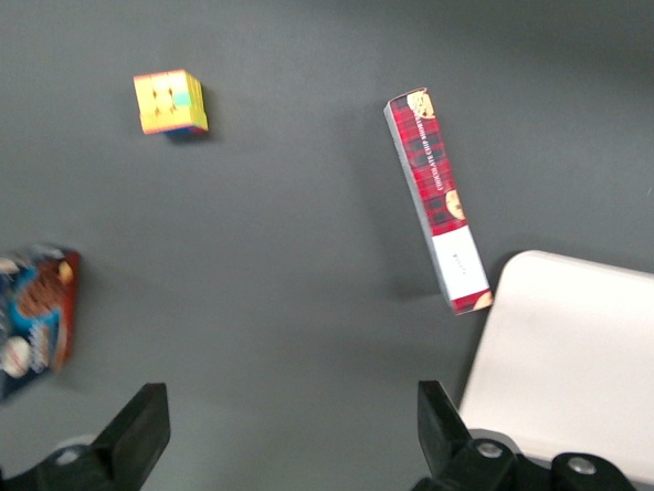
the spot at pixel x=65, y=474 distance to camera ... 96 millimeters
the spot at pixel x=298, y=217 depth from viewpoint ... 531 millimeters
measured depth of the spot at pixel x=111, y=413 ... 584 millimeters
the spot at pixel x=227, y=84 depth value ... 506 millimeters
